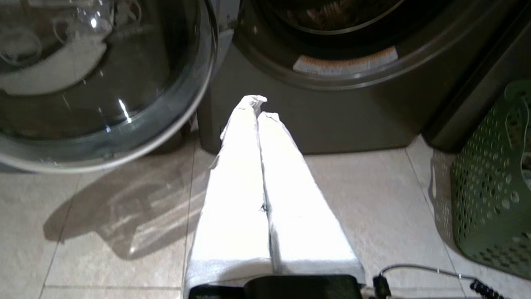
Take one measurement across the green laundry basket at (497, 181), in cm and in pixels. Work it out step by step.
Physical span ≈ 40.2 cm
Opposite edges: (497, 101), (497, 268)
Apparent span = 268 - 101 = 167 px
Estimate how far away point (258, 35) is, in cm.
71.2
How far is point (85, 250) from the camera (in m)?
0.846
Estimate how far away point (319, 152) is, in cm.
100.5
